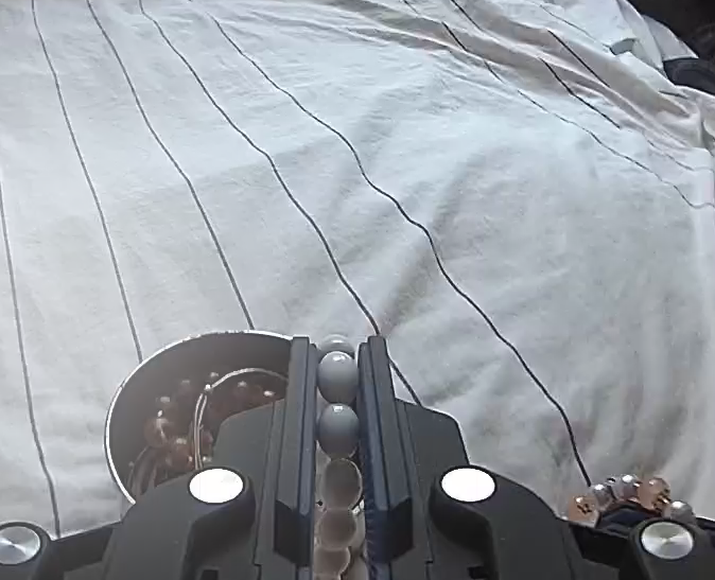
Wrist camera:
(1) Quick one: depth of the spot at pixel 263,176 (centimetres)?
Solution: about 38.3 cm
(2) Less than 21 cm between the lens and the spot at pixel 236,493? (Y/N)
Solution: Y
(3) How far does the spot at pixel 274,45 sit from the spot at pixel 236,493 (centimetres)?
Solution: about 51.9 cm
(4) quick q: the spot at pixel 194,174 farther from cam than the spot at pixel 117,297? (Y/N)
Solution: Y
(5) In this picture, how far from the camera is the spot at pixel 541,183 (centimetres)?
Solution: about 41.7 cm
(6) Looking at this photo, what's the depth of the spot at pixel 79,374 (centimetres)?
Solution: about 26.6 cm
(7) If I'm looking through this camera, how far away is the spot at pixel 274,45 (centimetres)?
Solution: about 54.2 cm
